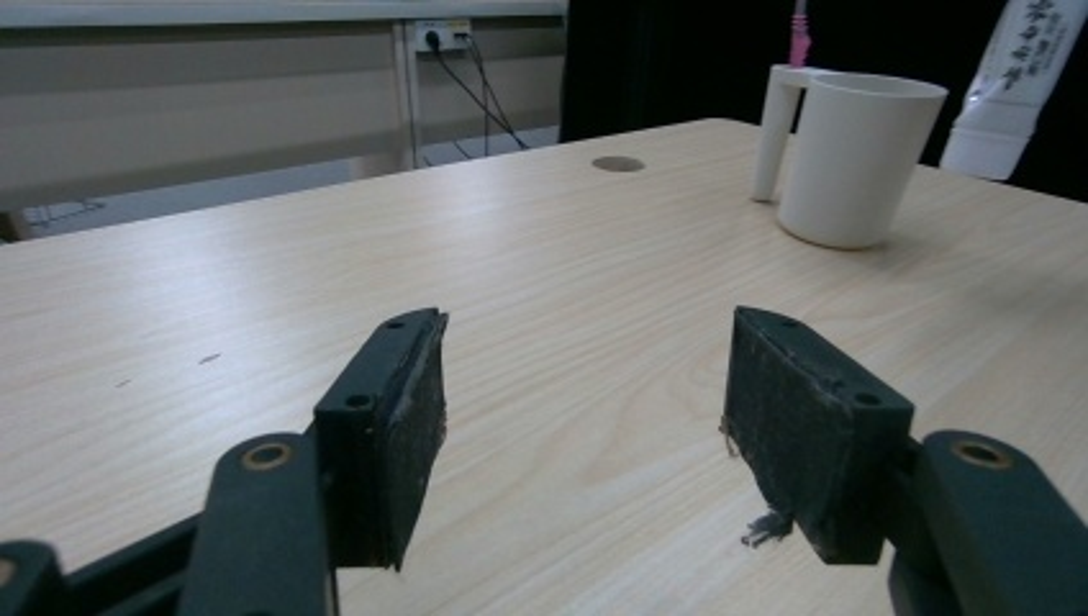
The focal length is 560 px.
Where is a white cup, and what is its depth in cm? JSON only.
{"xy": [871, 111], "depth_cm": 31.3}
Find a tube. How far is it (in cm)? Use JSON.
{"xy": [1037, 32], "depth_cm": 23.1}
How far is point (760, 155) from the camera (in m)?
0.41
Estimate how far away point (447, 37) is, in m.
1.56
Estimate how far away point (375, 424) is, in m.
0.07
